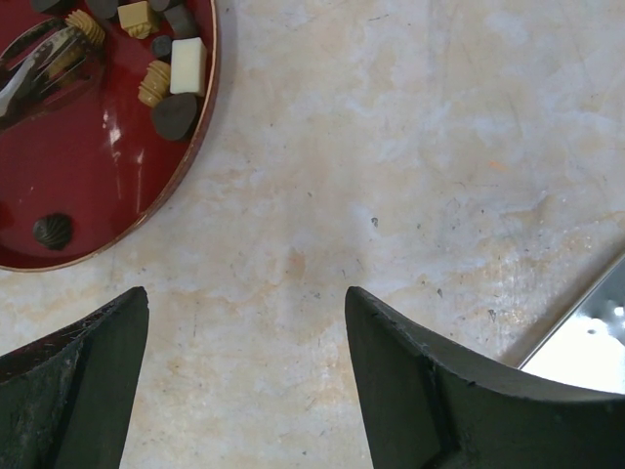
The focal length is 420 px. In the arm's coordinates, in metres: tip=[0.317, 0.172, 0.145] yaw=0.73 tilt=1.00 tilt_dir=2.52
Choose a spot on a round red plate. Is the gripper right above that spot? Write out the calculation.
Round red plate: at (83, 163)
Where the gripper would land: (316, 288)
Offset right in the image ≈ -0.178 m
Offset up in the image ≈ 0.094 m
Image right, in the arm's axes = (cos(yaw), sin(yaw)) = (cos(0.73), sin(0.73)) = (0.745, 0.667)
Image up, in the arm's axes = (-sin(yaw), cos(yaw)) = (-0.667, 0.745)
Move = offset right · image right + offset up · image up = -0.178 · (0.745, 0.667) + 0.094 · (-0.667, 0.745) = (-0.195, -0.049) m
Target = tip + move = (0.317, 0.172) + (-0.195, -0.049) = (0.122, 0.123) m
Distance to move = √((-0.195)² + (-0.049)²) = 0.201 m
Lined up (within 0.02 m)? 0.201 ≥ 0.02, so no
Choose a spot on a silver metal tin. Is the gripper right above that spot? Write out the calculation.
Silver metal tin: at (604, 352)
Where the gripper would land: (316, 288)
Offset right in the image ≈ 0.153 m
Offset up in the image ≈ -0.033 m
Image right, in the arm's axes = (cos(yaw), sin(yaw)) = (cos(0.73), sin(0.73)) = (0.745, 0.667)
Image up, in the arm's axes = (-sin(yaw), cos(yaw)) = (-0.667, 0.745)
Move = offset right · image right + offset up · image up = 0.153 · (0.745, 0.667) + (-0.033) · (-0.667, 0.745) = (0.136, 0.077) m
Target = tip + move = (0.317, 0.172) + (0.136, 0.077) = (0.453, 0.249) m
Distance to move = √(0.136² + 0.077²) = 0.156 m
Lined up (within 0.02 m)? 0.156 ≥ 0.02, so no
